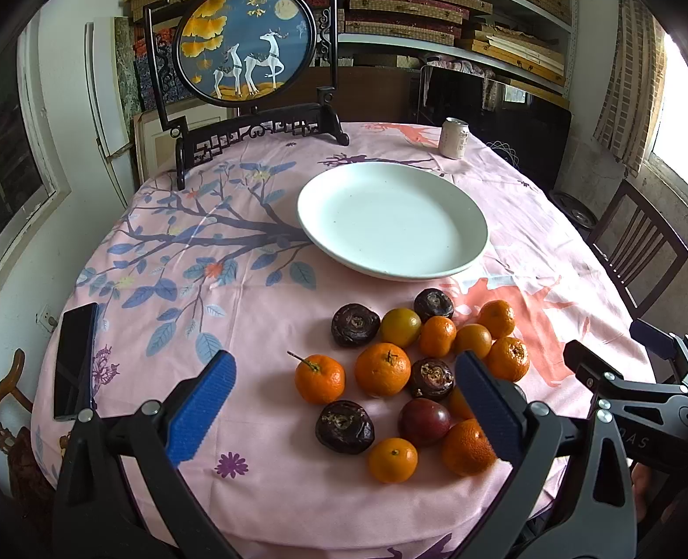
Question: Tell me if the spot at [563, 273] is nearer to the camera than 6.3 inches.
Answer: no

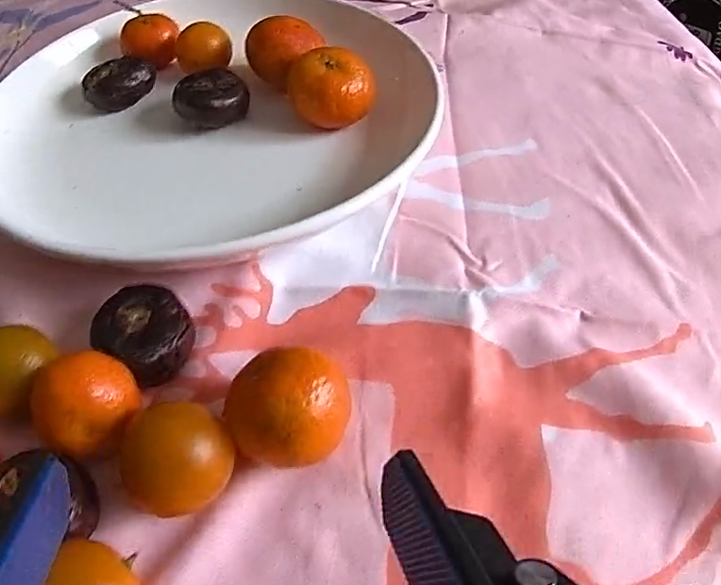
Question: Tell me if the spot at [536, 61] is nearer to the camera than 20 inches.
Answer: yes

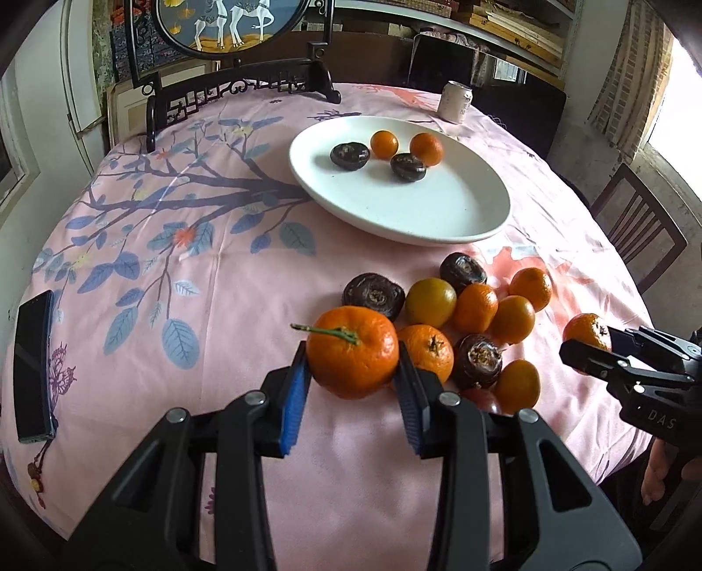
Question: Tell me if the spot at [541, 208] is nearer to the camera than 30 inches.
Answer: yes

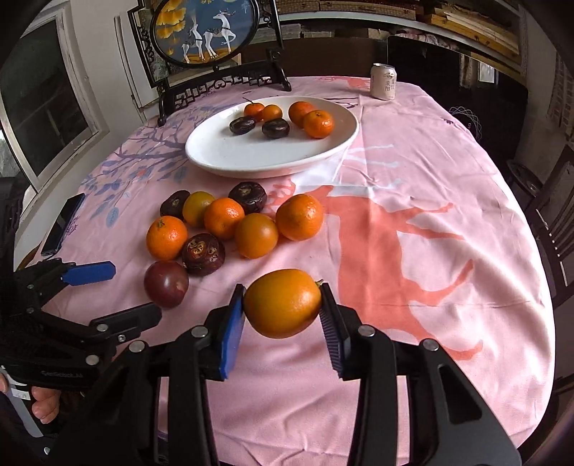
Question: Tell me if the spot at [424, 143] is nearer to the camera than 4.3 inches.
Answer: no

